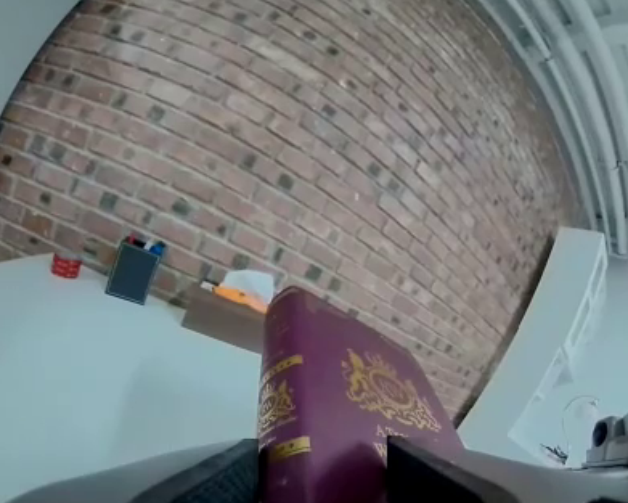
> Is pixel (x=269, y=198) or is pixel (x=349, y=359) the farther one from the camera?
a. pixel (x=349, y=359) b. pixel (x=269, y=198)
b
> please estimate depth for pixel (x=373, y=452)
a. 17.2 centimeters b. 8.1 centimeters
b
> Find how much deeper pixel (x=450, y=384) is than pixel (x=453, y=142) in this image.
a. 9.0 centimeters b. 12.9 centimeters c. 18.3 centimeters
b
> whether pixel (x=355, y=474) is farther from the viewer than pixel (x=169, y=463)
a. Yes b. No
a
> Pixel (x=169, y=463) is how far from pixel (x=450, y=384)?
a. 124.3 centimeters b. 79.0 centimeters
a
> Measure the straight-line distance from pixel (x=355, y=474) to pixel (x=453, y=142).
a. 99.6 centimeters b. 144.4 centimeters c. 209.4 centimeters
a
